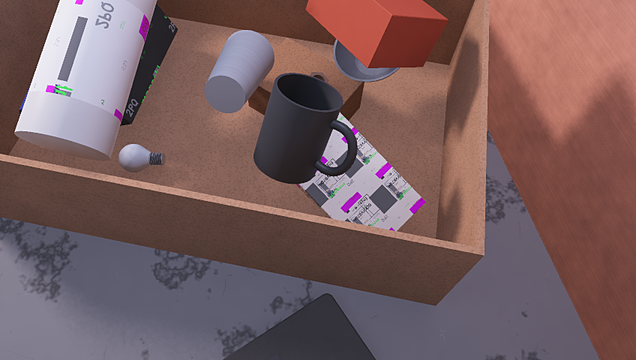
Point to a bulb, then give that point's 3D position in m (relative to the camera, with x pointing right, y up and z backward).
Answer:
[139,158], at (-0.233, 0.028, -0.615)

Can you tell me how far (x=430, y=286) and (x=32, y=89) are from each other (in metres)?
0.448

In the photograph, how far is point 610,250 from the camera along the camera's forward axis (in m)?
0.775

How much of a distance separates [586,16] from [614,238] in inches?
14.08

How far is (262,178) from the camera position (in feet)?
2.109

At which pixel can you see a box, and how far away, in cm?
(382, 29), 51.1 cm

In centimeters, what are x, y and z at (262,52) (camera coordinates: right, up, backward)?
(-6.9, 15.9, -59.1)

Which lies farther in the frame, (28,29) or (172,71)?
(172,71)

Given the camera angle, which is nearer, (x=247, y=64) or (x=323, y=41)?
(x=247, y=64)

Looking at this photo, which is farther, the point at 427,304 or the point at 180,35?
the point at 180,35

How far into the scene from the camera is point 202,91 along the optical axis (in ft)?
2.342

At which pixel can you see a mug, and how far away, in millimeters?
(301, 130), 463 millimeters

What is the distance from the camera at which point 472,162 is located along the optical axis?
0.499 meters

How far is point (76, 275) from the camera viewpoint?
0.570 metres

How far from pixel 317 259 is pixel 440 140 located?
28.8 cm

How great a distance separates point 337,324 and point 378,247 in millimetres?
139

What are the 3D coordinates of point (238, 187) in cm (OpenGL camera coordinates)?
(-10.6, -1.1, -63.5)

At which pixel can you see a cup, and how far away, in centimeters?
[238, 70], 53.8 centimeters

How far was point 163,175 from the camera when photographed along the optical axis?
2.098 feet

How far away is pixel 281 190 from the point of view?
2.085 ft

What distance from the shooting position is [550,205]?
0.911 metres
